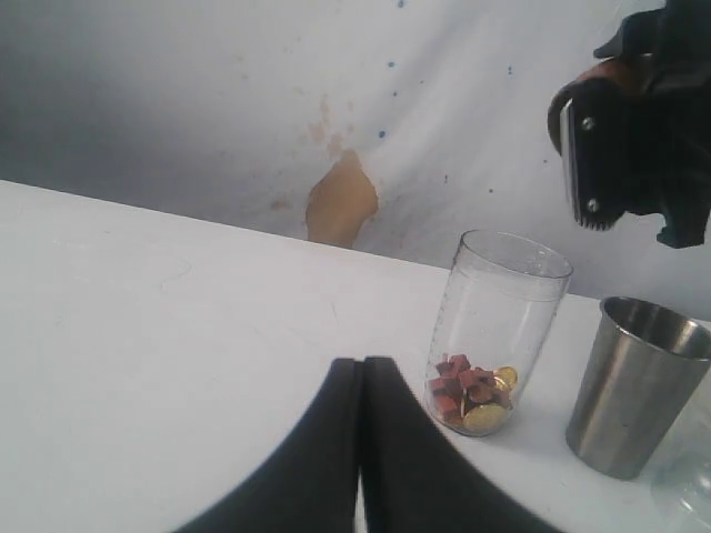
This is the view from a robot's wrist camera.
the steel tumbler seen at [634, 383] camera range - 15.7 inches
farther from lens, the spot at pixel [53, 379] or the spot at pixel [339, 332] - the spot at pixel [339, 332]
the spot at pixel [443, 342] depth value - 16.8 inches
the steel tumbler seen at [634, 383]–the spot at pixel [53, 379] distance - 16.8 inches
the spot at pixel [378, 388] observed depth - 3.9 inches
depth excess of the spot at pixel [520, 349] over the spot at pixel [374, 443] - 12.4 inches
